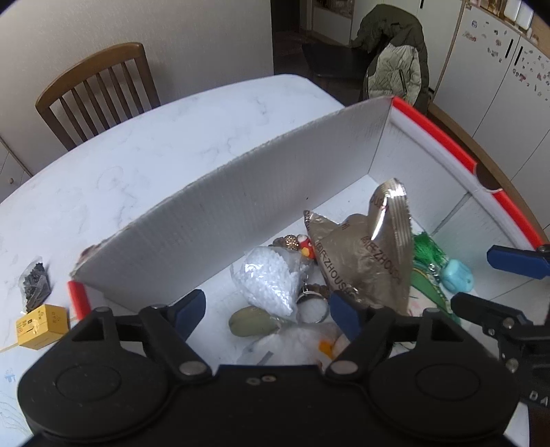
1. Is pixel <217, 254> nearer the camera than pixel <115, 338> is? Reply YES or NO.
NO
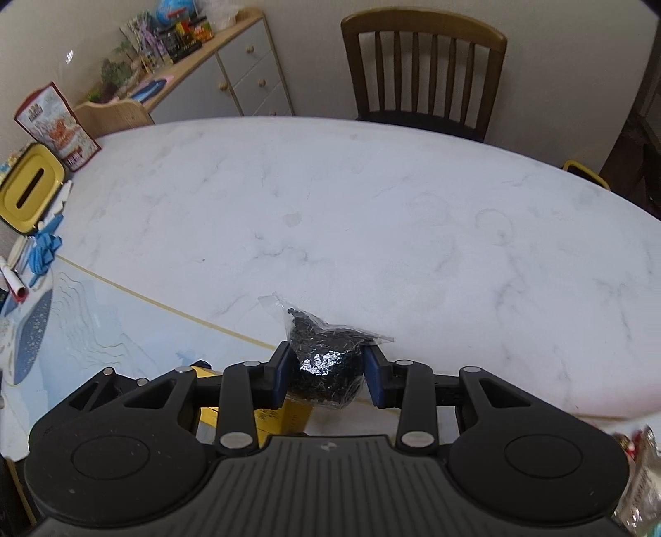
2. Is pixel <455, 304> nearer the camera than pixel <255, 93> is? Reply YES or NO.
YES
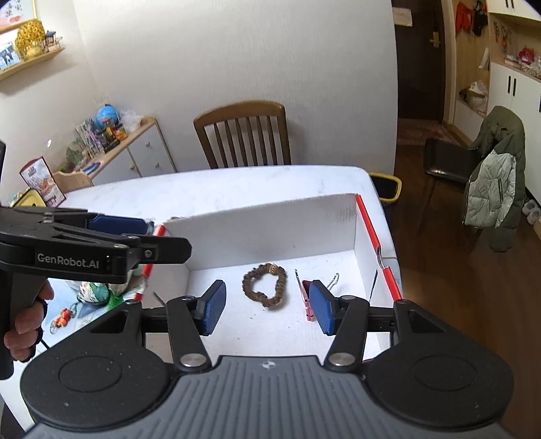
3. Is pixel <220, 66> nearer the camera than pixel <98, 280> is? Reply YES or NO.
NO
